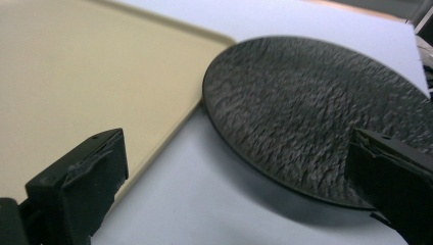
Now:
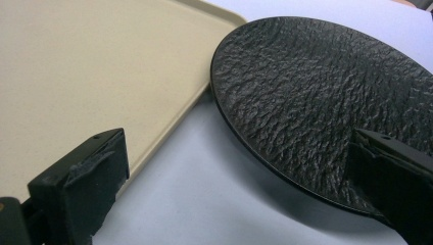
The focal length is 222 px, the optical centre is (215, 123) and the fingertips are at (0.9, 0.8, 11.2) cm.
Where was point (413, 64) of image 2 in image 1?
[390, 72]
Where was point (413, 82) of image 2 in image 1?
[391, 88]
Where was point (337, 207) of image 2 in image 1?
[318, 202]
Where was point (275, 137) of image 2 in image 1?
[261, 142]
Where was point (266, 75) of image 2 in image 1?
[254, 88]
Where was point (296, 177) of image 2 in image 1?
[278, 175]
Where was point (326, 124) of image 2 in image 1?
[310, 129]
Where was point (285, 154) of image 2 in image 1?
[270, 156]
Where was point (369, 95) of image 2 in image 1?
[351, 102]
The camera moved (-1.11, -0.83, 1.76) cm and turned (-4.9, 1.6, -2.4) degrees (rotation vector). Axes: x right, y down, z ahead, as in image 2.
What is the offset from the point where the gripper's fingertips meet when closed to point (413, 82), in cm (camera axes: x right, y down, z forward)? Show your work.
Match in image 1: (391, 88)
Lens distortion: small
With the camera's turn undone = (391, 88) rotated by (4.9, -1.6, 2.4) degrees = (385, 77)
Disparity in x = 385 − 413 = -28 px
Pixels from centre = 385 − 215 = 170 px
Depth = (focal length × move right − pixels from centre × move ahead) ÷ disparity = (222 × (-1.11) − 170 × 1.76) ÷ (-28) = (-246.42 − 299.2) ÷ (-28) = -545.62 ÷ (-28) = 19.5 cm
Right of the camera = (x − centre x) × depth ÷ focal length = (413 − 215) × 19.5 ÷ 222 = 17.4 cm
Down from the camera = (y − centre y) × depth ÷ focal length = (82 − 123) × 19.5 ÷ 222 = -3.6 cm
Offset = (right, down, depth) − fingertips = (17.4, -3.6, 19.5) − (0.9, 0.8, 11.2) = (16.5, -4.4, 8.3) cm
Between the fingers? no
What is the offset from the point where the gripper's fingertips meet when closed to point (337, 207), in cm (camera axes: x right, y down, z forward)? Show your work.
Match in image 1: (318, 202)
Lens distortion: small
With the camera's turn undone = (318, 202) rotated by (4.9, -1.6, 2.4) degrees = (305, 184)
Disparity in x = 305 − 337 = -32 px
Pixels from centre = 305 − 215 = 90 px
Depth = (focal length × move right − pixels from centre × move ahead) ÷ disparity = (222 × (-1.11) − 90 × 1.76) ÷ (-32) = (-246.42 − 158.4) ÷ (-32) = -404.82 ÷ (-32) = 12.7 cm
Right of the camera ≈ 7.1 cm
Down from the camera ≈ 4.9 cm
Offset = (right, down, depth) − fingertips = (7.1, 4.9, 12.7) − (0.9, 0.8, 11.2) = (6.2, 4.1, 1.5) cm
Between the fingers? no
